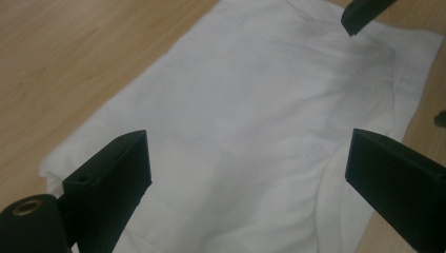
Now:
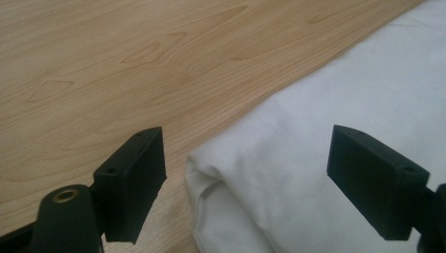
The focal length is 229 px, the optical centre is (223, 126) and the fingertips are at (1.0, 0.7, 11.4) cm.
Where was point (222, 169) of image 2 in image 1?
[56, 173]
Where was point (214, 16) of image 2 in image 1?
[69, 45]
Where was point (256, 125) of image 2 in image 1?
[89, 132]
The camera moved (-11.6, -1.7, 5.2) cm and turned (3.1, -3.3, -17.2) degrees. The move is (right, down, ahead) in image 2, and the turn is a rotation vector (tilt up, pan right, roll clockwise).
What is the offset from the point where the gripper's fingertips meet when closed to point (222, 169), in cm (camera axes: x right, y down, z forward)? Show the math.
Same point in image 1: (56, 173)
Lens distortion: small
Corrected for the turn = (56, 173) rotated by (-3.1, 3.3, 17.2) degrees = (66, 136)
Parallax in x = 66 - 222 = -156 px
Pixels from centre = 66 - 223 = -157 px
Depth = (focal length · move right - pixels from centre · move ahead) / parallax = (229 · (-11.6) - (-157) · 5.2) / (-156) = (-2656.4 - (-816.4)) / (-156) = -1840 / (-156) = 11.8 cm
Right of the camera = (x - centre x) · depth / focal length = (222 - 223) · 11.8 / 229 = -0.1 cm
Down from the camera = (y - centre y) · depth / focal length = (169 - 126) · 11.8 / 229 = 2.2 cm
From the fingertips = (right, down, depth) - fingertips = (-0.1, 2.2, 11.8) - (1.0, 0.7, 11.4) = (-1.1, 1.5, 0.4) cm
Between the fingers? maybe
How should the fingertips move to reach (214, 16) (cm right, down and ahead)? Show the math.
Same point in image 1: (69, 45)
Lens distortion: small
Corrected for the turn = (69, 45) rotated by (-3.1, 3.3, 17.2) degrees = (117, 23)
Parallax in x = 117 - 214 = -97 px
Pixels from centre = 117 - 223 = -106 px
Depth = (focal length · move right - pixels from centre · move ahead) / parallax = (229 · (-11.6) - (-106) · 5.2) / (-97) = (-2656.4 - (-551.2)) / (-97) = -2105.2 / (-97) = 21.7 cm
Right of the camera = (x - centre x) · depth / focal length = (214 - 223) · 21.7 / 229 = -0.9 cm
Down from the camera = (y - centre y) · depth / focal length = (16 - 126) · 21.7 / 229 = -10.4 cm
From the fingertips = (right, down, depth) - fingertips = (-0.9, -10.4, 21.7) - (1.0, 0.7, 11.4) = (-1.9, -11.1, 10.3) cm
Between the fingers? no
